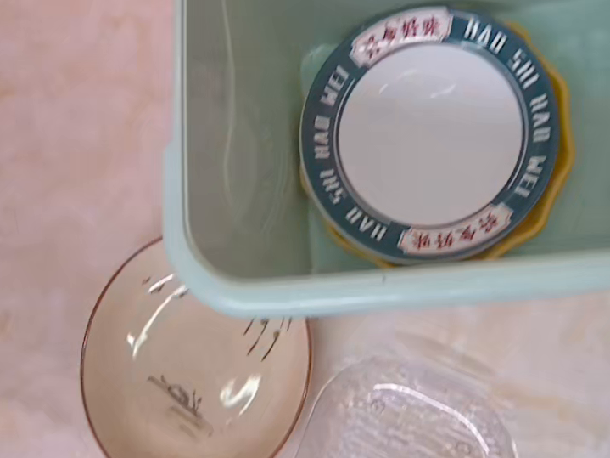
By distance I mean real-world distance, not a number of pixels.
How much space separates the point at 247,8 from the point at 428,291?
0.726 ft

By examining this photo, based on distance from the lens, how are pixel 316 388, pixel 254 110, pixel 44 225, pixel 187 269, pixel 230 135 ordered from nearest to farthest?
pixel 187 269, pixel 230 135, pixel 254 110, pixel 316 388, pixel 44 225

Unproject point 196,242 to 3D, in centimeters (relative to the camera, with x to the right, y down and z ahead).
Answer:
(-4.8, 0.6, 25.7)

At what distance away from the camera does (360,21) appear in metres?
0.444

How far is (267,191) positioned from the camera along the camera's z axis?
358 mm

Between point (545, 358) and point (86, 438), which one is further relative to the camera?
point (86, 438)

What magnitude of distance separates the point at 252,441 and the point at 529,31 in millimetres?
354

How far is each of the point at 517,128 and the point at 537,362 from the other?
5.92 inches

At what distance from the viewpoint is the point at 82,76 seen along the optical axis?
0.529m

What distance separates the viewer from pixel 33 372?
1.556ft

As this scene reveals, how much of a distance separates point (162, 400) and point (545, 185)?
313 millimetres

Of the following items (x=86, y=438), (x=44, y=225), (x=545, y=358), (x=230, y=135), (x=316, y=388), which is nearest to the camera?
(x=230, y=135)

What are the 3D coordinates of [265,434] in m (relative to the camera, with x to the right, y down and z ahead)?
(-0.027, 0.135, 0.399)

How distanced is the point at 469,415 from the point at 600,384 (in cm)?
8.7

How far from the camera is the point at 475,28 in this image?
1.337ft

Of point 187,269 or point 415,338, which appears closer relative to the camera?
point 187,269

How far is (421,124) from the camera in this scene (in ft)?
1.353

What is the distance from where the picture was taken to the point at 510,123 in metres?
0.392

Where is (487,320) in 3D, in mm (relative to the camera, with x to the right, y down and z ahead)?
(129, 60, 396)

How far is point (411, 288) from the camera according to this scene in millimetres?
224

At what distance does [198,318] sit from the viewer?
445mm

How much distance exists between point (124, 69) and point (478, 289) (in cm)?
41.1
